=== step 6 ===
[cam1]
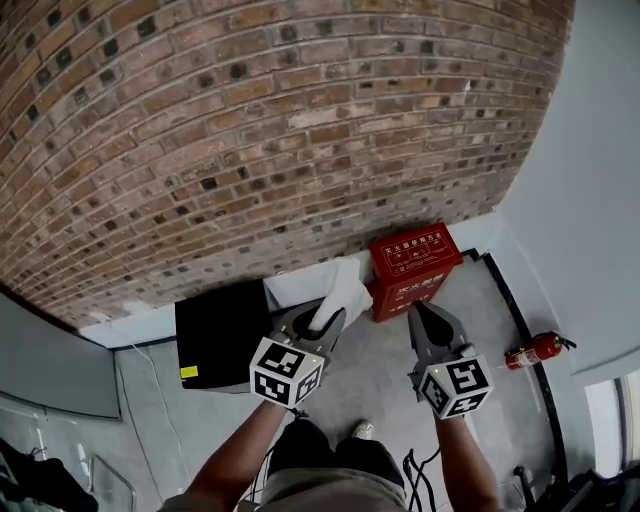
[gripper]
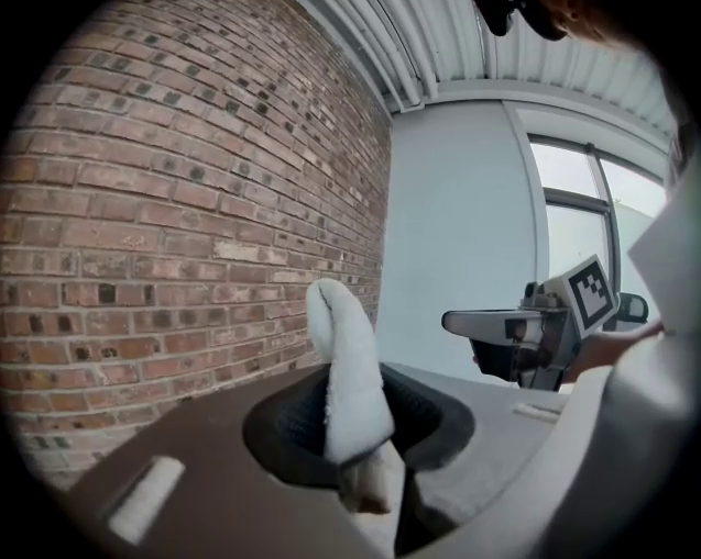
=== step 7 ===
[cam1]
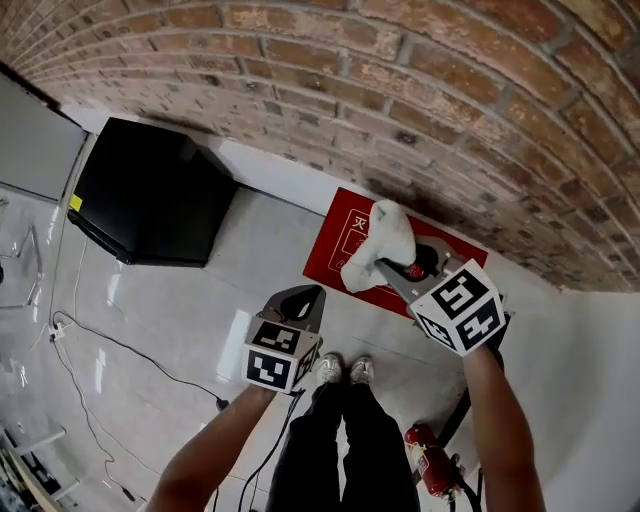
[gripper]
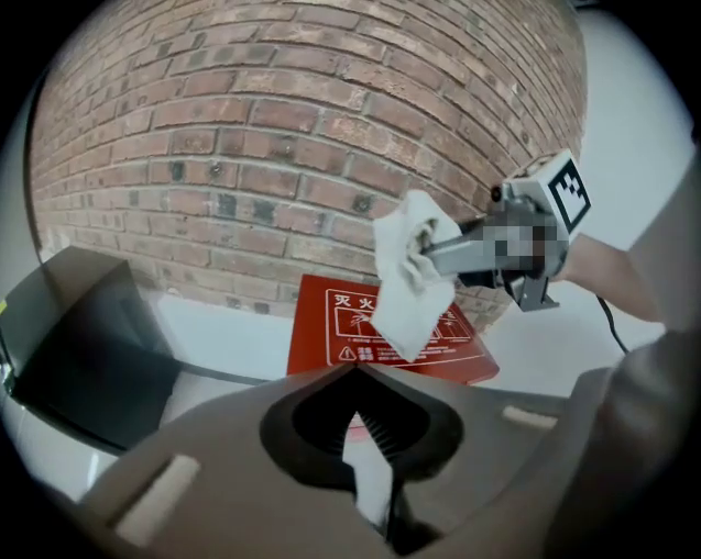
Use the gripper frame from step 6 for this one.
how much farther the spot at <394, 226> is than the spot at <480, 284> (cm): 31.8
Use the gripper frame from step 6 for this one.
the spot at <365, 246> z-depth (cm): 99.2
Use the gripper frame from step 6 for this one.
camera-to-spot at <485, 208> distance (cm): 87.2
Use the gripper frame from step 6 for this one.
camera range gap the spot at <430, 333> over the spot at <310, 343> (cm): 38.4
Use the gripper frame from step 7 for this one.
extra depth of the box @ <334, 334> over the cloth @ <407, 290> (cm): 5.3
